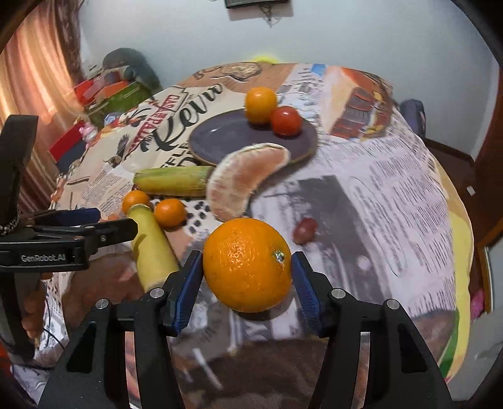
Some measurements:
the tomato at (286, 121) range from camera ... 10.3 inches
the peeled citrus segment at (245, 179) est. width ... 1.8 inches
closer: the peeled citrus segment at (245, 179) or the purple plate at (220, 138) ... the peeled citrus segment
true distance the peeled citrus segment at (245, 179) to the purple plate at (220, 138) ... 5.2 inches
